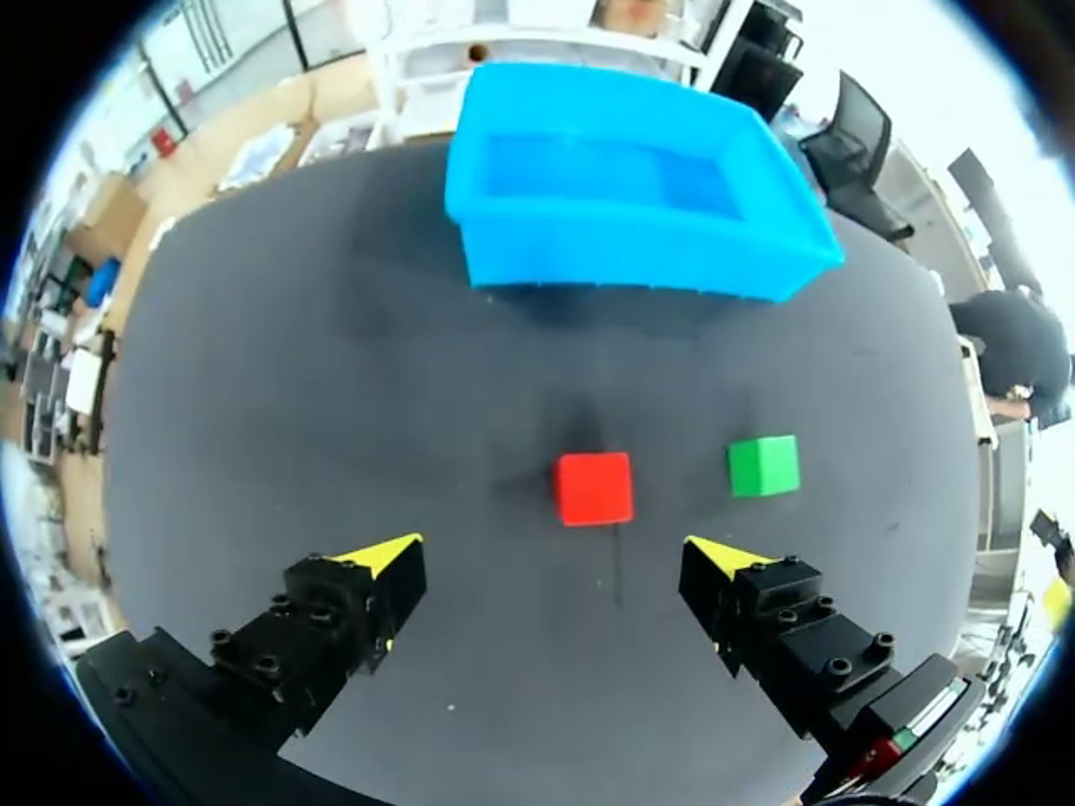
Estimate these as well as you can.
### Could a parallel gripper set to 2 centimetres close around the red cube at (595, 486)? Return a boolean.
False

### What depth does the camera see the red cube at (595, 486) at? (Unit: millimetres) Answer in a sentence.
The camera sees the red cube at (595, 486) at a depth of 146 millimetres.

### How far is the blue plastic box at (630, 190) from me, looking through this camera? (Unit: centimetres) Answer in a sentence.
Along the camera's viewing axis, the blue plastic box at (630, 190) is 21.9 centimetres out.

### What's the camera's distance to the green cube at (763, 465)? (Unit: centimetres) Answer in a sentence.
The depth of the green cube at (763, 465) is 15.8 centimetres.

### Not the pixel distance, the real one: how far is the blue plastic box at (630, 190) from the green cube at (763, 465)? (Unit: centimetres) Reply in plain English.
Straight-line distance, the blue plastic box at (630, 190) to the green cube at (763, 465): 20.6 centimetres.

